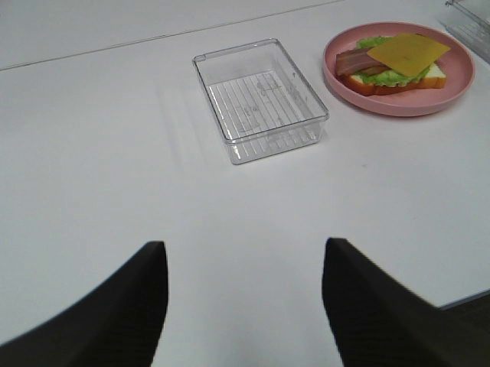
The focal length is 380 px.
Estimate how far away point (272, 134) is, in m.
0.45
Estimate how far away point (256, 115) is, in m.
0.54
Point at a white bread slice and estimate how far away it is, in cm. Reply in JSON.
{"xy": [434, 79], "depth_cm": 53.4}
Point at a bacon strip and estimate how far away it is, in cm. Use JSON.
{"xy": [351, 61], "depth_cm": 55.3}
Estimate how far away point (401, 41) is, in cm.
56.3
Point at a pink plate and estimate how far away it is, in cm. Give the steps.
Position in the image: (417, 102)
Endpoints: (323, 69), (473, 69)
Size in the image = 473 - 323 = 150 px
True size ≈ 20.5 cm
Distance from the camera = focal length × true size / size in the image = 380 × 20.5 / 150 = 51.9 cm
